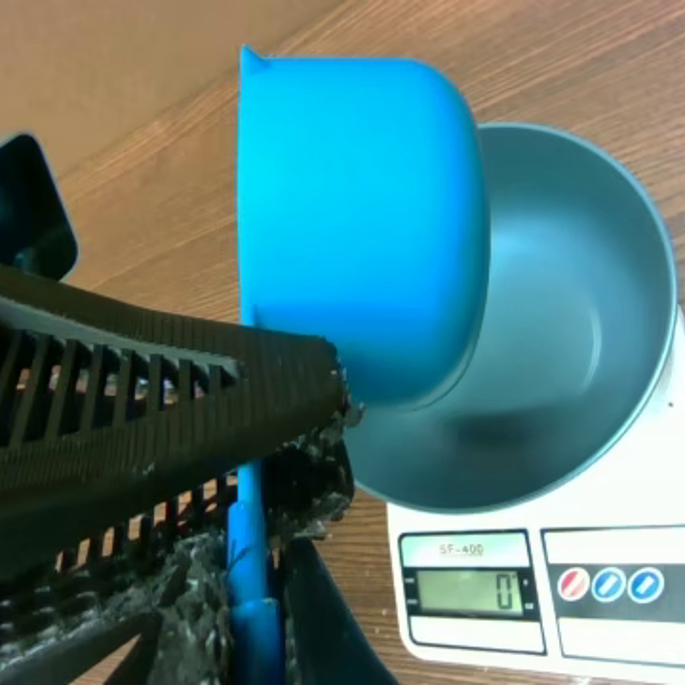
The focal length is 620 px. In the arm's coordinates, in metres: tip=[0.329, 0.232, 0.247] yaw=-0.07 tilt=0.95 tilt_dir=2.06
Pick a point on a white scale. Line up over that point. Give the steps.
White scale: at (577, 583)
Going straight down, the gripper lands at: (590, 559)
Gap right in the image ≈ -0.007 m
Gap up in the image ≈ -0.011 m
Image right, in the arm's axes = (cos(yaw), sin(yaw)) = (cos(-0.07), sin(-0.07)) = (0.998, -0.070)
Image up, in the arm's axes = (-sin(yaw), cos(yaw)) = (0.070, 0.998)
Move = gap right × image right + gap up × image up = -0.007 × (0.998, -0.070) + (-0.011) × (0.070, 0.998) = (-0.008, -0.010) m
New position = tip + move = (0.329, 0.232) + (-0.008, -0.010) = (0.321, 0.222) m
Distance to move = √((-0.008)² + (-0.010)²) = 0.013 m
Lined up already (within 0.02 m)? 0.013 < 0.02, so yes
